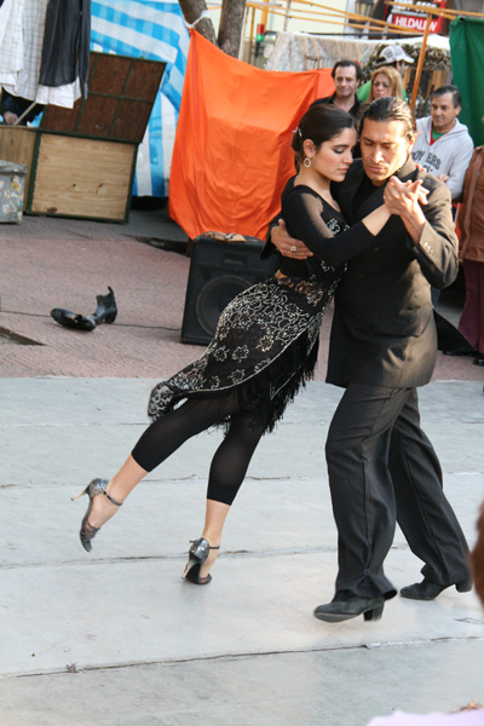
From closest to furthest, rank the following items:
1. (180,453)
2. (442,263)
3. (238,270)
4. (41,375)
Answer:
(442,263)
(180,453)
(41,375)
(238,270)

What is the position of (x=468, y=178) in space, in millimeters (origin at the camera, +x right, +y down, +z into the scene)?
(1871, -1522, 9203)

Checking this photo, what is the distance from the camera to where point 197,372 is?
416 cm

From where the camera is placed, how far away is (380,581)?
3.91m

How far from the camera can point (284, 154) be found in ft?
38.3

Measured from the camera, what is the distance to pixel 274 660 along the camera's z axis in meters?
3.65

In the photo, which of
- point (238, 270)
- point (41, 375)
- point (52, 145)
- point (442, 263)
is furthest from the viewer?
point (52, 145)

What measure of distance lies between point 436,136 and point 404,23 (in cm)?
1679

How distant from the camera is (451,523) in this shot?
165 inches

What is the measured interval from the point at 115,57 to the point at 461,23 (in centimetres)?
505

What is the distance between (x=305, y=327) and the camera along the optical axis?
157 inches

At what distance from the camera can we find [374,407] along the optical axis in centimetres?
388

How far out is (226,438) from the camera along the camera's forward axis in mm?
4191

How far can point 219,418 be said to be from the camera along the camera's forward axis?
412cm

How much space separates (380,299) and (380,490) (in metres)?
0.69

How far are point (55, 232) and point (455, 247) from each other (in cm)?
1021

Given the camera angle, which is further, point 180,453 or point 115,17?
point 115,17

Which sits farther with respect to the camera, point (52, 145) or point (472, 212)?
point (52, 145)

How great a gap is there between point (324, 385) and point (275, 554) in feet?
10.8

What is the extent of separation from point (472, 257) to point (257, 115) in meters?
3.52

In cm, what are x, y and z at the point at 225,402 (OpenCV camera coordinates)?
(-6, 14, 408)

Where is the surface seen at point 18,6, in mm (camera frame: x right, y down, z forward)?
(-2307, -3683, 11531)

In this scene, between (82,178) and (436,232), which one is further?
(82,178)
